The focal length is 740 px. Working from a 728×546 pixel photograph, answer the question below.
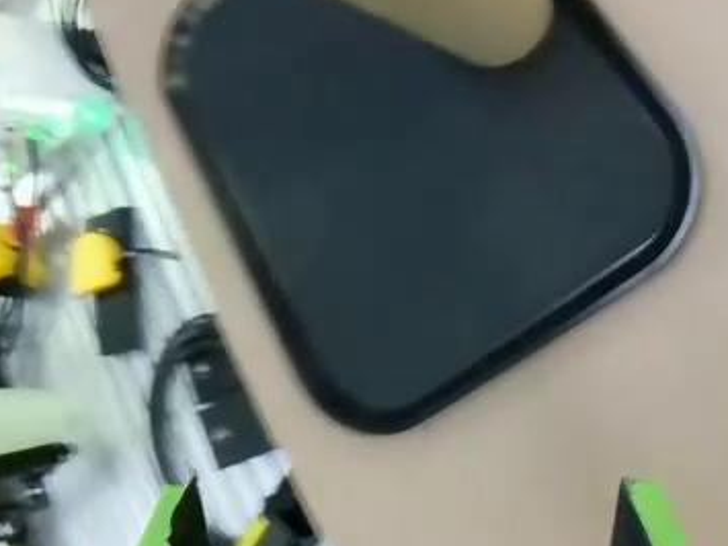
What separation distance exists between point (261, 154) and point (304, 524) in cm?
30.9

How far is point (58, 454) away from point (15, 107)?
366 millimetres

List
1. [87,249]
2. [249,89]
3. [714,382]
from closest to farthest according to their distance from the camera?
[714,382] → [249,89] → [87,249]

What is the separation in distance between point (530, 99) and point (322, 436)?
0.770ft

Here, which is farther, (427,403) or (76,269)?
(76,269)

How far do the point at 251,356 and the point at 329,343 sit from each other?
61 mm

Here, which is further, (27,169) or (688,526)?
(27,169)

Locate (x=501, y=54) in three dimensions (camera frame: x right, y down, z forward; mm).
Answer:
(73, -117, 383)

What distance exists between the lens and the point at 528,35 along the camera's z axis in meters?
0.375

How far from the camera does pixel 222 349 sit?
66.2 cm

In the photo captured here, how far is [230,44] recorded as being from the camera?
0.502 meters

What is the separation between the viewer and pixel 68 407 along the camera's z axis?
80.0 centimetres

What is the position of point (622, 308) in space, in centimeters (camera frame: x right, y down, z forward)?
(13.2, 1.8, 36.6)

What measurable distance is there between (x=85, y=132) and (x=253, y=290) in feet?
1.400

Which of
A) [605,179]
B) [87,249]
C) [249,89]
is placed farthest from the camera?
[87,249]

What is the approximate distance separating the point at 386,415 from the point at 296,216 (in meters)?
0.138

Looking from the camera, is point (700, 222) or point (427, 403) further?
point (427, 403)

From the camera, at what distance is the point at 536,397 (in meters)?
0.387

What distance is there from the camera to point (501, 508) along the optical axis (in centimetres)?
39.3

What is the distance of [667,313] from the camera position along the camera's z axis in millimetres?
354

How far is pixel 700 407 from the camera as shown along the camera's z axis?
34.3 cm

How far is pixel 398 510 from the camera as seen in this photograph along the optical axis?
424 mm

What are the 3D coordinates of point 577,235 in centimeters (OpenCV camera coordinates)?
(11.1, -2.0, 37.7)
